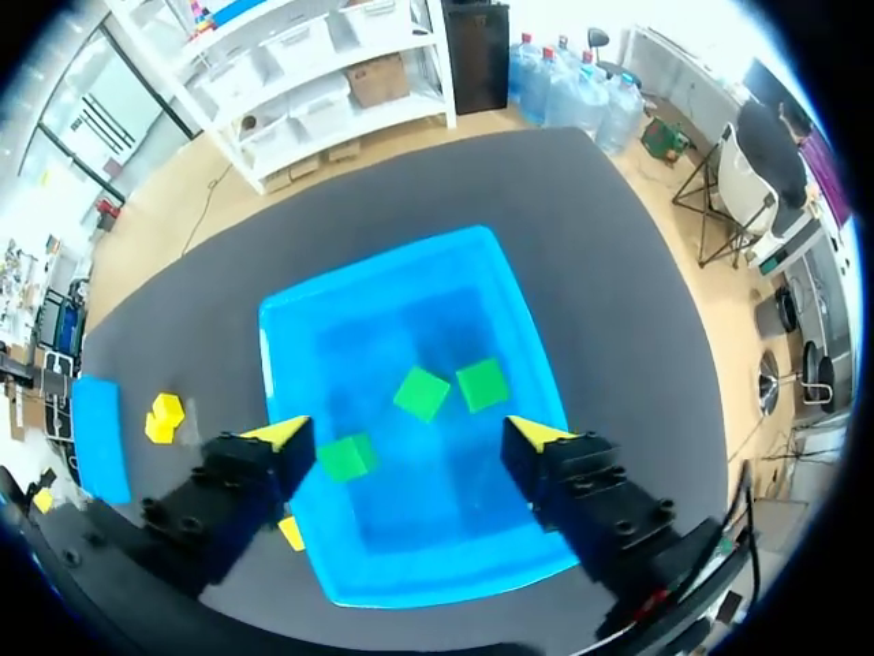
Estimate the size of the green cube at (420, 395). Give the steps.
Physical span ≈ 3.0 cm
Edge pixels: (410, 413), (433, 374)
Apparent span = √((433 − 410)² + (413 − 374)²) = 45 px
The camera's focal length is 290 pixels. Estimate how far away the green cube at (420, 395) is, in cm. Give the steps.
Depth = focal length × physical span / apparent span = 290 × 3.0 / 45 = 19.3 cm
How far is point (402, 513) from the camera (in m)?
0.192
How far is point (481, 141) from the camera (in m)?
0.292
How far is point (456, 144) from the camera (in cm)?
29.5
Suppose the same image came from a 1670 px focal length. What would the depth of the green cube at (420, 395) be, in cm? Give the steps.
Depth = focal length × physical span / apparent span = 1670 × 3.0 / 45 = 111.3 cm
